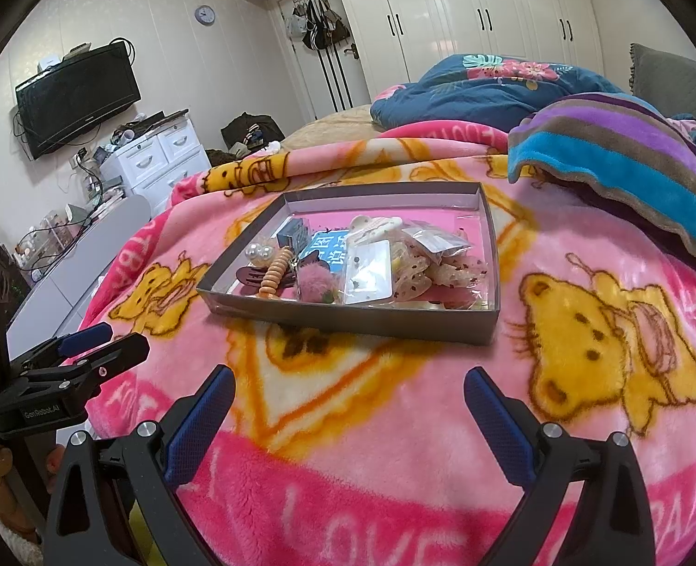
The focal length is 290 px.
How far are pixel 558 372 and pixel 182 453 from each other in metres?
0.228

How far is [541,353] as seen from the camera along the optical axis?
178mm

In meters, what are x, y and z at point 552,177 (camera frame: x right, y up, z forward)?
(0.332, 0.175, 0.351)

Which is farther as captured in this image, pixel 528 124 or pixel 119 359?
pixel 528 124

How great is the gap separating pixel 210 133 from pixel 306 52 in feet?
5.668

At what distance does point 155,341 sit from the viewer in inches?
10.94

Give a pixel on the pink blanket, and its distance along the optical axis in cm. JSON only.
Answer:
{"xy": [398, 448], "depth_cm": 15.9}

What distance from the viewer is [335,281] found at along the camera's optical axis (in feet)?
0.979

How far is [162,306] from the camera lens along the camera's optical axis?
13.60 inches

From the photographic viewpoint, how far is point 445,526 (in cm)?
11.0

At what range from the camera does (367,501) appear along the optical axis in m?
0.136

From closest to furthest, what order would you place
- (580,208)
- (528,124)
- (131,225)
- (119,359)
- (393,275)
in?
(119,359), (393,275), (580,208), (528,124), (131,225)

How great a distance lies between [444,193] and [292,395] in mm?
310

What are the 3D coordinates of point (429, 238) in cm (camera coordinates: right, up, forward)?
(7.5, 4.1, 25.2)

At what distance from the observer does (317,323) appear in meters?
0.247

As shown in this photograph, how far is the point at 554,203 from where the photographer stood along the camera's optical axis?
12.14 inches

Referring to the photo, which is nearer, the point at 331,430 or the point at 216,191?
the point at 331,430

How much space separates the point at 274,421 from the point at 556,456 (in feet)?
0.629

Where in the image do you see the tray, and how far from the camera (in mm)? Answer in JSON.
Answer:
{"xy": [347, 316], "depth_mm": 227}
